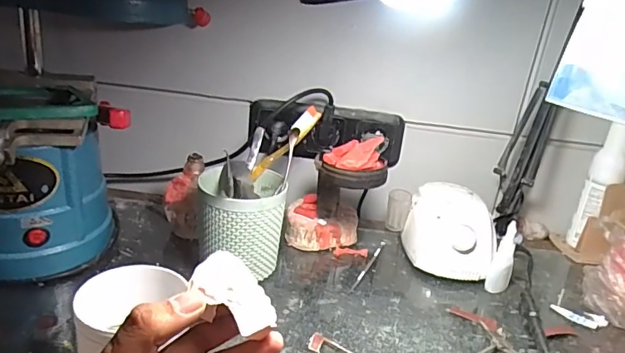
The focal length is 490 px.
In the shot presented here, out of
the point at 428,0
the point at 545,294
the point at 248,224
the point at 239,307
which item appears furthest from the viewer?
the point at 428,0

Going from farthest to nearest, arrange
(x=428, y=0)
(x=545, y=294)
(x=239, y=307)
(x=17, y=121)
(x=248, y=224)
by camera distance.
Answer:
1. (x=428, y=0)
2. (x=545, y=294)
3. (x=248, y=224)
4. (x=17, y=121)
5. (x=239, y=307)

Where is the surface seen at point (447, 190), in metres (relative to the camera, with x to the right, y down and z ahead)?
(0.181, 0.018, 0.663)

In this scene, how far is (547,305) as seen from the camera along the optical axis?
0.587 metres

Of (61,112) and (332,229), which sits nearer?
(61,112)

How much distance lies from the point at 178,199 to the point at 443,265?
33.6 centimetres

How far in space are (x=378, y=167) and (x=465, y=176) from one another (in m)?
0.202

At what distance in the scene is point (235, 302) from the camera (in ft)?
0.963

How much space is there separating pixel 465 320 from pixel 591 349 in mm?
131

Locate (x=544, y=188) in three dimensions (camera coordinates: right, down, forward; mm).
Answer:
(351, 18, 747)

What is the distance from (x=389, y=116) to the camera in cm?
71.3

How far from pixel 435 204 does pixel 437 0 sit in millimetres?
284

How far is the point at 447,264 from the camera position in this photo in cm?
60.5

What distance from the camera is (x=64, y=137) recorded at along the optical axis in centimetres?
49.6

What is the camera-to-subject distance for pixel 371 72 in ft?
2.398

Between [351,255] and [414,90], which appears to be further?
[414,90]

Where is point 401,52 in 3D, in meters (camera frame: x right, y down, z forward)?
(0.130, -0.180, 0.717)

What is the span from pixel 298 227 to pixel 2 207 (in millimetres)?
322

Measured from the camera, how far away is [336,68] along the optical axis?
729 mm

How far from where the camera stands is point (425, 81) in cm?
72.3

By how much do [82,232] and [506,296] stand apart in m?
0.496

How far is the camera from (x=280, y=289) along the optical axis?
55.8 cm

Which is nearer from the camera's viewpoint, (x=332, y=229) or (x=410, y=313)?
(x=410, y=313)
